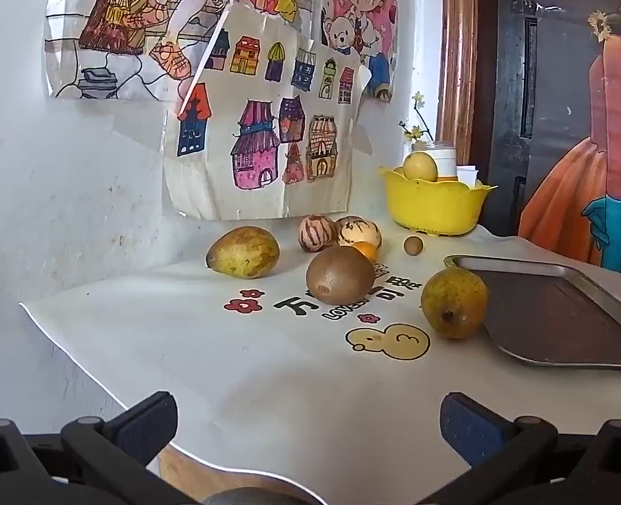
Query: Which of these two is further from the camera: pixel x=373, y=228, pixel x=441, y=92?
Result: pixel x=441, y=92
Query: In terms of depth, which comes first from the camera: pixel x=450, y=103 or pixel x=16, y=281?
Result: pixel x=16, y=281
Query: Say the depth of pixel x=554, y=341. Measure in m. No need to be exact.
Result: 0.32 meters
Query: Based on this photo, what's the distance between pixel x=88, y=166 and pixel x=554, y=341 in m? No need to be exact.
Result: 0.45 meters
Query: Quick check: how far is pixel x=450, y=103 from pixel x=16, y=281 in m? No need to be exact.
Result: 0.79 meters
